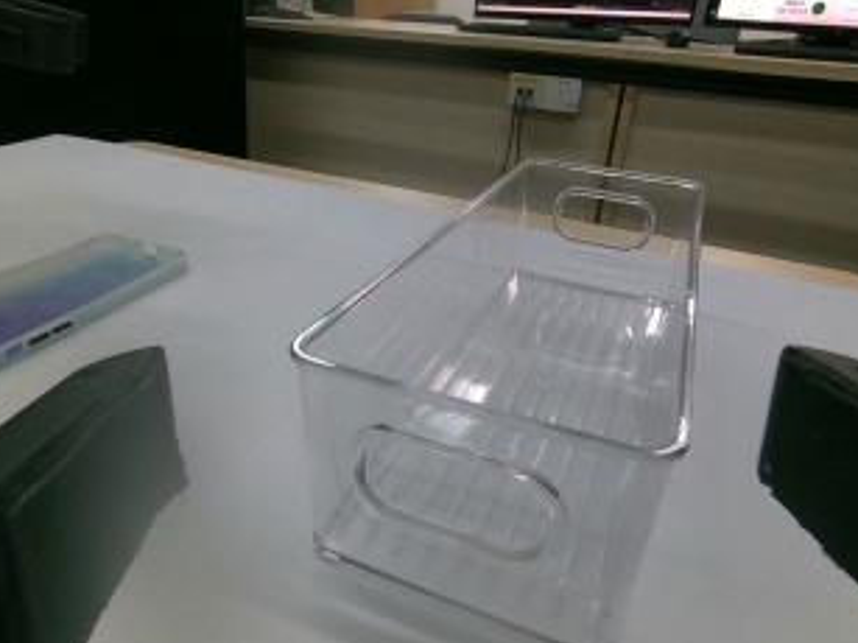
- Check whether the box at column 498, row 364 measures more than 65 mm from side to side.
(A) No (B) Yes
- B
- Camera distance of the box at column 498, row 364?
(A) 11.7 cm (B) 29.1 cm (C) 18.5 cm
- B
